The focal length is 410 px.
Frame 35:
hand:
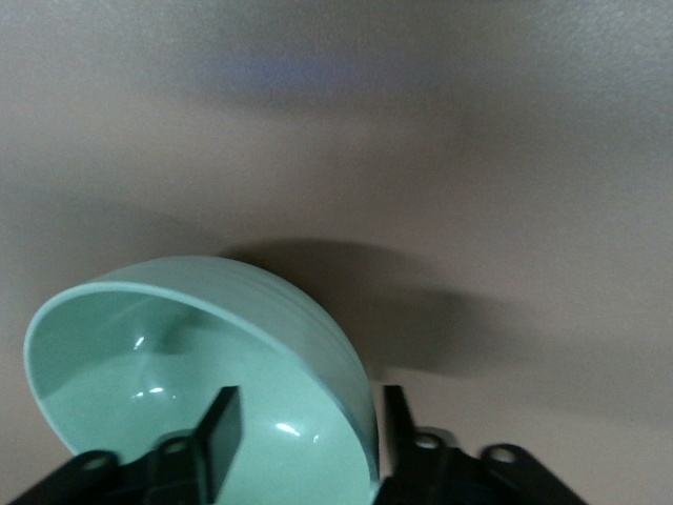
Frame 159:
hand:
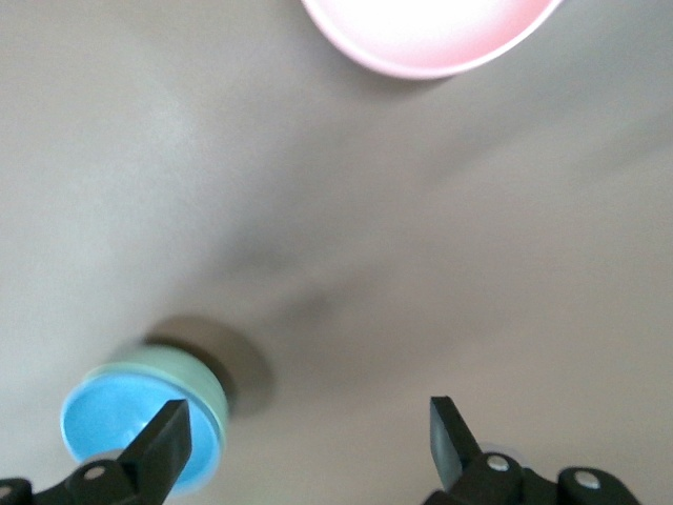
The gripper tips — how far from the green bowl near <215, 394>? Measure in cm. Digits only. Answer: 20.2
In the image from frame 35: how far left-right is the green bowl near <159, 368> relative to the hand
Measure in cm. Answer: left: 7.6
